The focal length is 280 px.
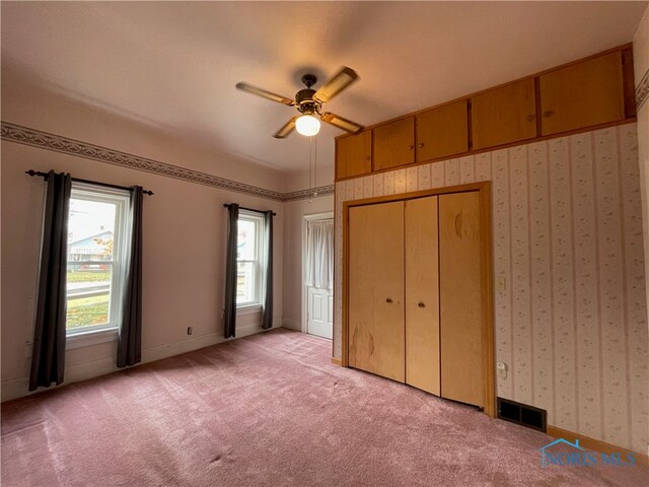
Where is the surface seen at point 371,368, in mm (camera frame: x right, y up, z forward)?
(530, -1407, 3117)

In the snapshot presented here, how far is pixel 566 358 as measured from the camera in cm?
208

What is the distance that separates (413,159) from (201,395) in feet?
10.3

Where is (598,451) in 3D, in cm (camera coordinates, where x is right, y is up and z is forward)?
(192, -146, 194)

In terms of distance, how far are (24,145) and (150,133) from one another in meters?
1.18

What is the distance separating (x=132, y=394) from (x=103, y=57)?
2934 mm

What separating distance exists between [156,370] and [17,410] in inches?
42.0

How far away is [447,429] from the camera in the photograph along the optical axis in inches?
85.3

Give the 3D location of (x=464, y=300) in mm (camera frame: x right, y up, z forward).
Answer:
(1281, -523, 2531)

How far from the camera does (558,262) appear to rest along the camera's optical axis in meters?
2.13

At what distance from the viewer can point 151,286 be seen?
346 cm

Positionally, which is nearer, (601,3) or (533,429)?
(601,3)

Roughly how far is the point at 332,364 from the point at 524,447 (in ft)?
6.39

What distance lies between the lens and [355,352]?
128 inches

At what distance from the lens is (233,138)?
366 cm

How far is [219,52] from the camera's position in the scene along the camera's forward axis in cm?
210

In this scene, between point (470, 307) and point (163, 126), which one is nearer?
point (470, 307)

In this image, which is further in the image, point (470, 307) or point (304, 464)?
point (470, 307)

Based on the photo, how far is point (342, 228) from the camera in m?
3.43

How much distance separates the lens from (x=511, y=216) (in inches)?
92.1

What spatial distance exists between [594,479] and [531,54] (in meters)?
2.88

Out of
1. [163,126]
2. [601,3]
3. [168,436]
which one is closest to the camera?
[601,3]

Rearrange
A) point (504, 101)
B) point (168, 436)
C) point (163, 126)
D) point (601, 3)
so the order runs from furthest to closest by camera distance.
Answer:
point (163, 126), point (504, 101), point (168, 436), point (601, 3)
